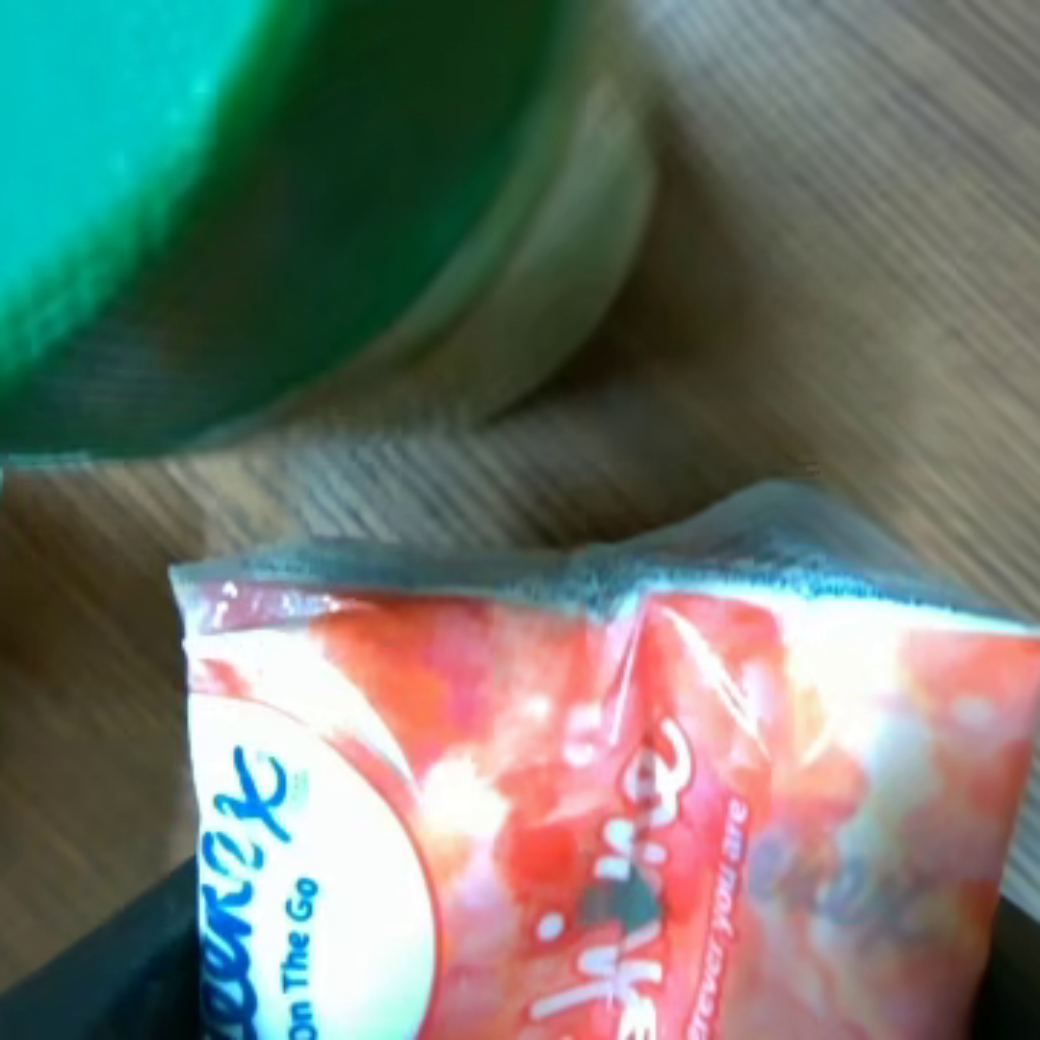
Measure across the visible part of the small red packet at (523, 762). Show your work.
True span ≈ 5.6 cm
Edge pixels: (193, 766), (1028, 758)
Apparent span = sqrt((1028 - 193)^2 + (766 - 758)^2) = 835 px
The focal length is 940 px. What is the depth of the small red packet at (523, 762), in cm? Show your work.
Distance from the camera = focal length * true span / apparent span = 940 * 5.6 / 835 = 6.3 cm
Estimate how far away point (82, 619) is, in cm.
13.1
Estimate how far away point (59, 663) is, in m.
0.132
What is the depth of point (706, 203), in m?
0.112
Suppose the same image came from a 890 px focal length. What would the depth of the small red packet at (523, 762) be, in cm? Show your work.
Distance from the camera = focal length * true span / apparent span = 890 * 5.6 / 835 = 6.0 cm
